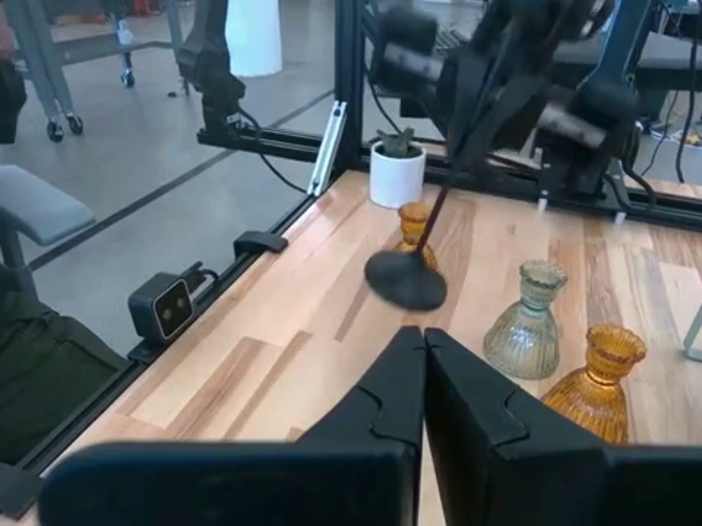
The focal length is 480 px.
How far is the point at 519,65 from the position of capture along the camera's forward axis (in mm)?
289

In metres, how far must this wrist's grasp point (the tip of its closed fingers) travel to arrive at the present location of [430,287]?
0.381

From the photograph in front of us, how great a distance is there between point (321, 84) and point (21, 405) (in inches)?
139.91

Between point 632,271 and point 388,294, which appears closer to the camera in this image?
point 388,294

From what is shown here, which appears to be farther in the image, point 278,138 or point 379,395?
point 278,138

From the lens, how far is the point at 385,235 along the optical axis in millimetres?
590

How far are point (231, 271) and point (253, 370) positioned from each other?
0.151 meters

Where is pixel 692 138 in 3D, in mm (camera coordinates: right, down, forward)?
(2418, -885, 3231)

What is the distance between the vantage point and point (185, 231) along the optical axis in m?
2.080

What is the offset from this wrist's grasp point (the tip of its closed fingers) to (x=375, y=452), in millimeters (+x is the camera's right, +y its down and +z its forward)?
(-15, -5, -72)

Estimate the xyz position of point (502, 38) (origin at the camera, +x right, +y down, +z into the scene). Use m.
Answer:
(0.096, -0.142, 0.298)

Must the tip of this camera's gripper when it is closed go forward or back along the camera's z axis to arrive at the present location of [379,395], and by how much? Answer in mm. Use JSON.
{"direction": "back", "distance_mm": 37}

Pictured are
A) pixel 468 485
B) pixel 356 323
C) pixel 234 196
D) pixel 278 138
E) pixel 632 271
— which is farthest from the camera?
pixel 234 196

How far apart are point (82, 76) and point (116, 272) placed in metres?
2.972

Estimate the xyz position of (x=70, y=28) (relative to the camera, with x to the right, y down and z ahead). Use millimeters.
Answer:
(-2007, -1686, 3538)

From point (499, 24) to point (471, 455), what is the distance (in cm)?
31.3

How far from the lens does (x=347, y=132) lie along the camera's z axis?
0.721m

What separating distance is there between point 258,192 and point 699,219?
203.5 centimetres

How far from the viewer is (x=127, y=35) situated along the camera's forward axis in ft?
12.030

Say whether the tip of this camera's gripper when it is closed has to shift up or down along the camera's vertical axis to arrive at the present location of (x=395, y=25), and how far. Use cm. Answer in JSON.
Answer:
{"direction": "up", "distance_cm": 19.3}

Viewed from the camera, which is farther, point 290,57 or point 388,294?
point 290,57

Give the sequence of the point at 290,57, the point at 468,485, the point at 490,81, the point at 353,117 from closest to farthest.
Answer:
the point at 468,485, the point at 490,81, the point at 353,117, the point at 290,57

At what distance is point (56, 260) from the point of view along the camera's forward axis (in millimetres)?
1890

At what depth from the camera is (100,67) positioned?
4235 mm

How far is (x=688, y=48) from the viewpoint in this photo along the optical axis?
1.000 meters

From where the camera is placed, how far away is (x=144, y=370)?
15.84 inches

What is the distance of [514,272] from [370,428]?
0.503 metres
